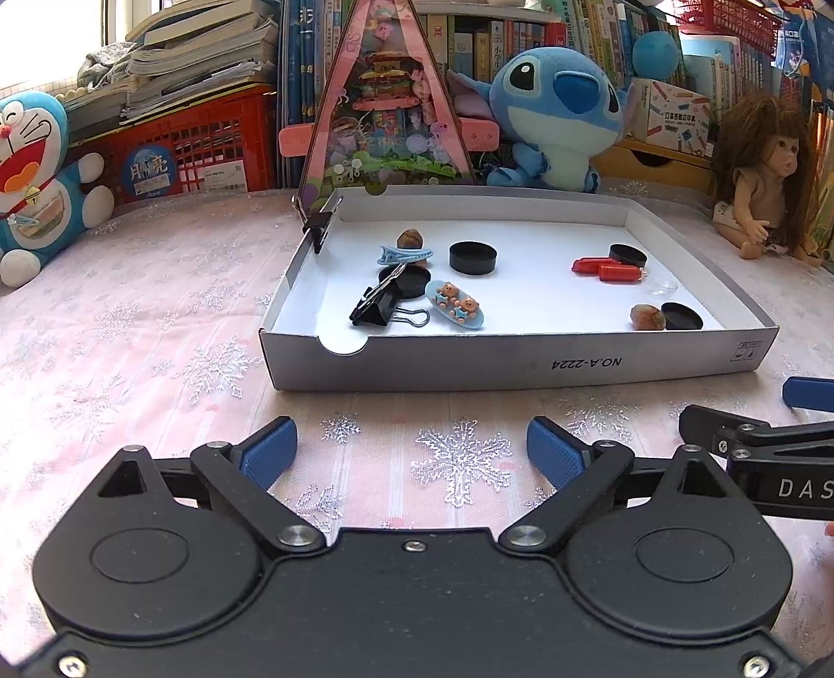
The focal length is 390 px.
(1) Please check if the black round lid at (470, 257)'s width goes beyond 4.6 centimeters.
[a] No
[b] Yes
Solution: [a]
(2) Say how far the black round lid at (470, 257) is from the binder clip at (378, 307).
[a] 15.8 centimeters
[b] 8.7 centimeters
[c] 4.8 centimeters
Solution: [b]
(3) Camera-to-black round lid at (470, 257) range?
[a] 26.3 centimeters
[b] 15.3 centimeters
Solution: [a]
